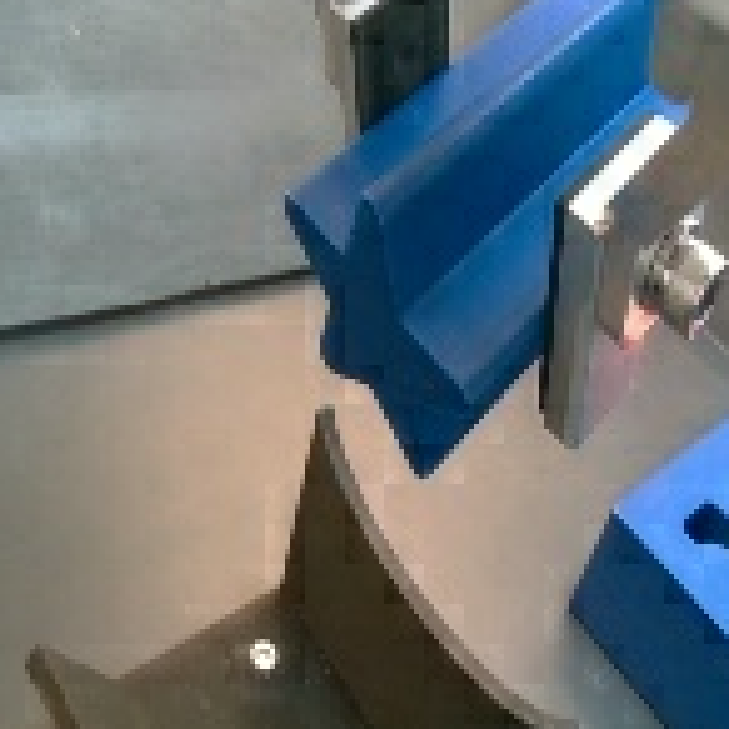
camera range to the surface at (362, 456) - 15.2 inches.
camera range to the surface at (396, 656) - 10.5 inches.
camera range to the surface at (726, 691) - 11.8 inches.
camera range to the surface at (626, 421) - 18.8 inches.
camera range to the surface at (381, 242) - 5.2 inches.
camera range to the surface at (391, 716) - 10.7 inches.
